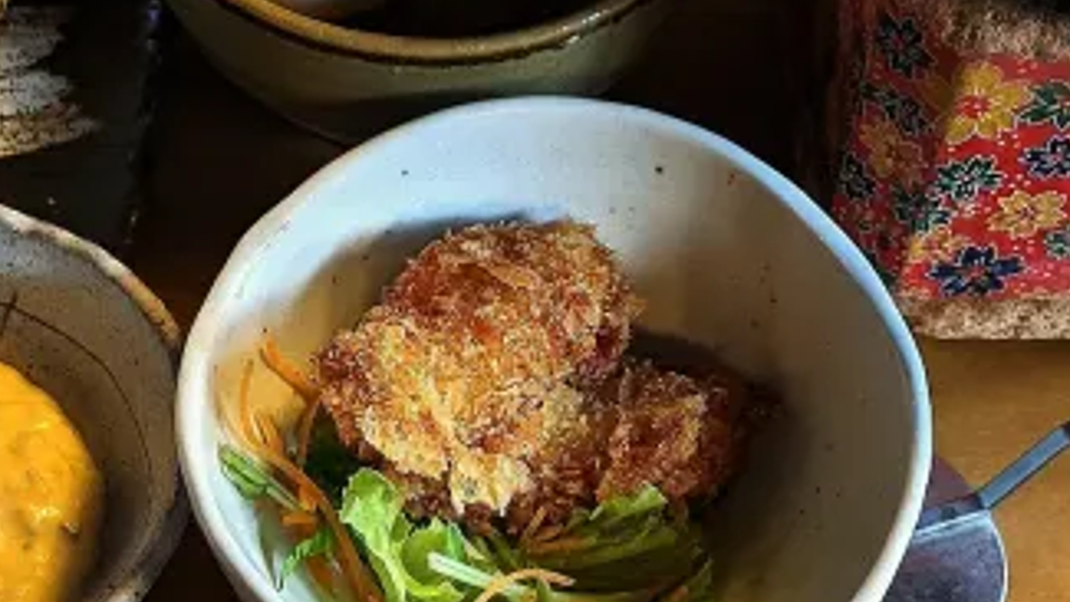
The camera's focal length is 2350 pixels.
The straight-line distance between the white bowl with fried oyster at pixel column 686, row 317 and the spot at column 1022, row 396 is 7 cm.
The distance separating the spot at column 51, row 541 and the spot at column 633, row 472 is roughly 10 cm.
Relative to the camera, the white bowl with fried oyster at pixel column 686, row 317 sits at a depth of 44 cm.
